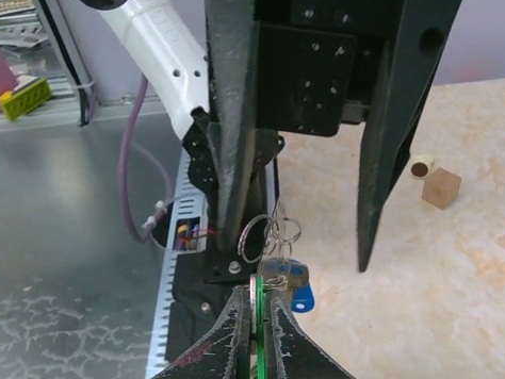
Q1. What's the camera's distance to the small wooden block seen at (443, 183)?
A1. 51.5 centimetres

Q2. i wonder if the small wooden block seen at (443, 183) is wider than 2 centimetres
Write 1 for yes and 0 for no.
A2. 1

